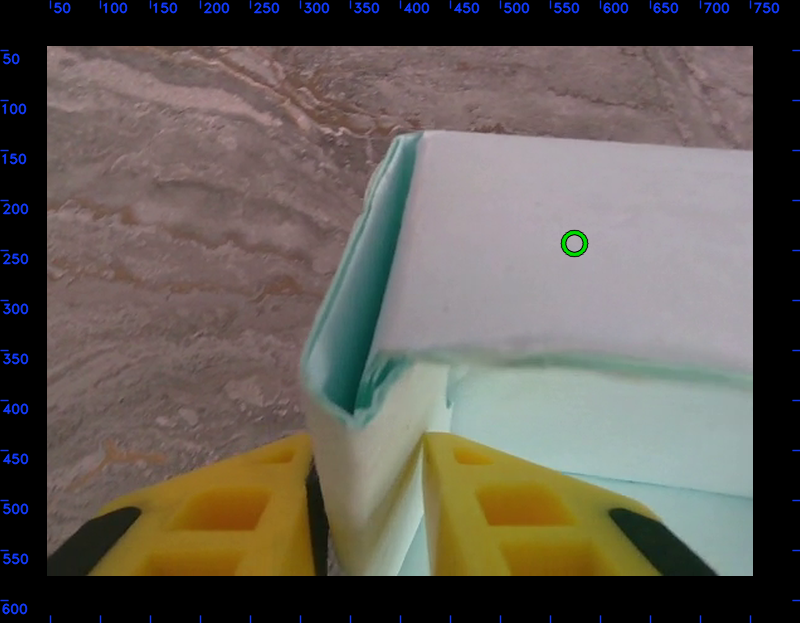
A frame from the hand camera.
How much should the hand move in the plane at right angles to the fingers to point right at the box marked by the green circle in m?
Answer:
0.027m to the right, 0.046m up
